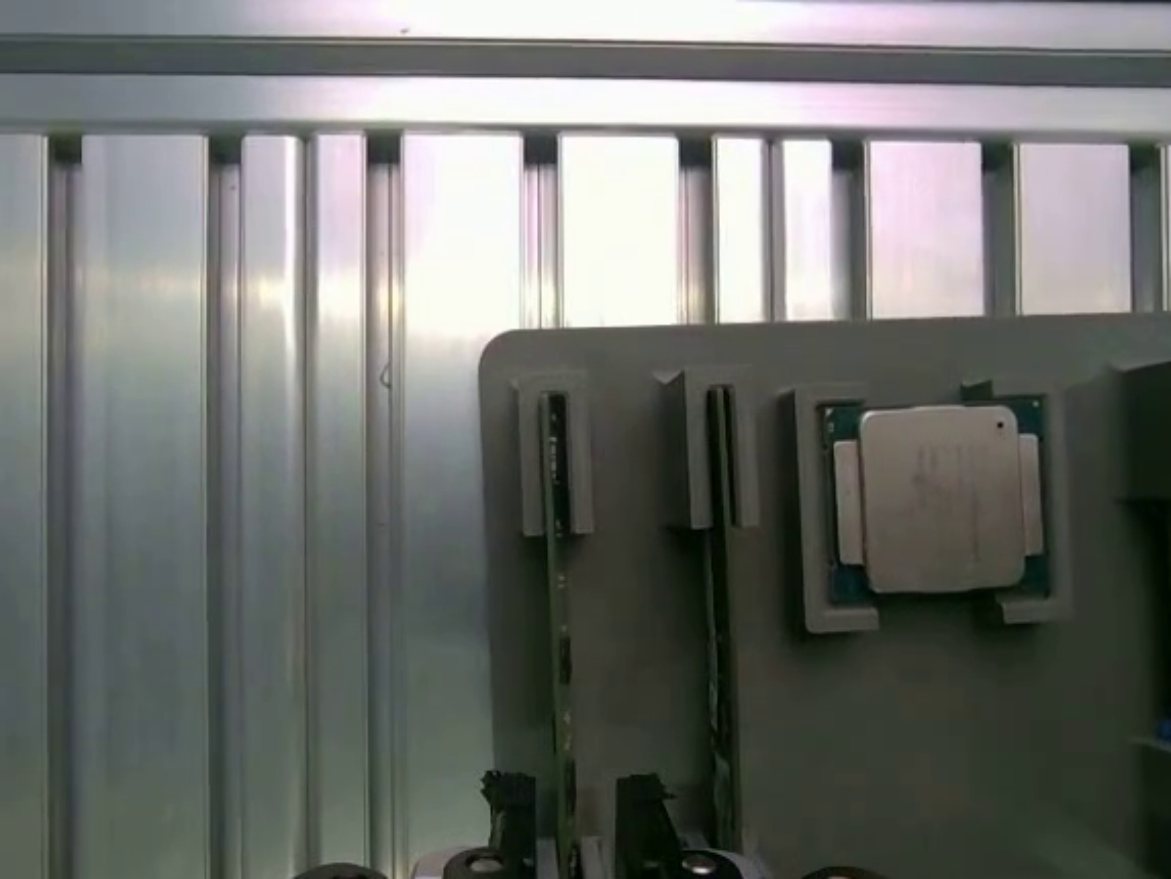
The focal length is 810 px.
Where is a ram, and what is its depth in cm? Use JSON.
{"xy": [560, 612], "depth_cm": 18.2}
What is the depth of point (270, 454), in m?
0.199
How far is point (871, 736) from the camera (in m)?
0.195
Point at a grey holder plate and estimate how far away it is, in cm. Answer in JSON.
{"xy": [908, 777], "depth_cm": 19.6}
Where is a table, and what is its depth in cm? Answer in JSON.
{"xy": [154, 512], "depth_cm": 19.7}
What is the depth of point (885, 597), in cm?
19.6
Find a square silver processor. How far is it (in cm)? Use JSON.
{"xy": [939, 499], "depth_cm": 18.4}
